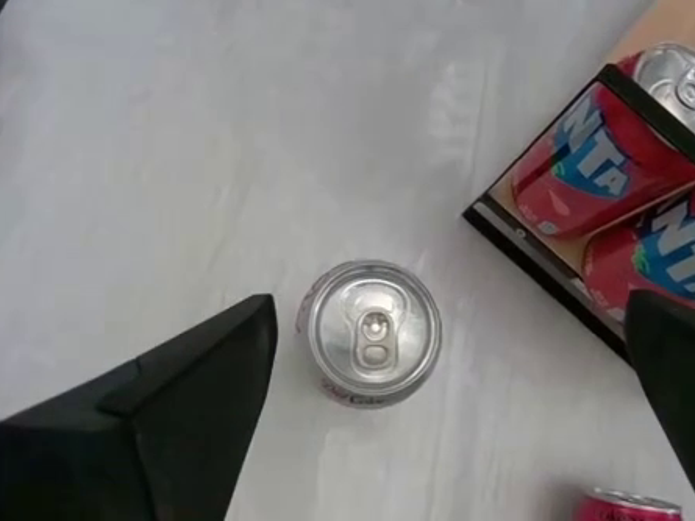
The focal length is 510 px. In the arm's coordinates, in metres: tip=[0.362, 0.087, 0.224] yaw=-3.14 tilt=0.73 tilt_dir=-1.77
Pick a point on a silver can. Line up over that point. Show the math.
Silver can: at (367, 317)
Going straight down, the gripper lands at: (383, 372)
Error right in the image ≈ -0.007 m
Error up in the image ≈ 0.022 m
Image right, in the arm's axes = (cos(yaw), sin(yaw)) = (cos(-3.14), sin(-3.14)) = (-1.000, -0.002)
Image up, in the arm's axes = (-sin(yaw), cos(yaw)) = (0.002, -1.000)
Move = error right × image right + error up × image up = -0.007 × (-1.000, -0.002) + 0.022 × (0.002, -1.000) = (0.007, -0.022) m
New position = tip + move = (0.362, 0.087) + (0.007, -0.022) = (0.369, 0.065) m
Length of the move = √(0.007² + (-0.022)²) = 0.023 m
Already lined up (within 0.02 m)? 0.023 ≥ 0.02, so no
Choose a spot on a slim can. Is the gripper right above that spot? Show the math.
Slim can: at (597, 167)
Going straight down, the gripper lands at: (383, 372)
Error right in the image ≈ 0.098 m
Error up in the image ≈ 0.095 m
Image right, in the arm's axes = (cos(yaw), sin(yaw)) = (cos(-3.14), sin(-3.14)) = (-1.000, -0.002)
Image up, in the arm's axes = (-sin(yaw), cos(yaw)) = (0.002, -1.000)
Move = error right × image right + error up × image up = 0.098 × (-1.000, -0.002) + 0.095 × (0.002, -1.000) = (-0.098, -0.095) m
New position = tip + move = (0.362, 0.087) + (-0.098, -0.095) = (0.264, -0.008) m
Length of the move = √((-0.098)² + (-0.095)²) = 0.136 m
Lined up (within 0.02 m)? 0.136 ≥ 0.02, so no
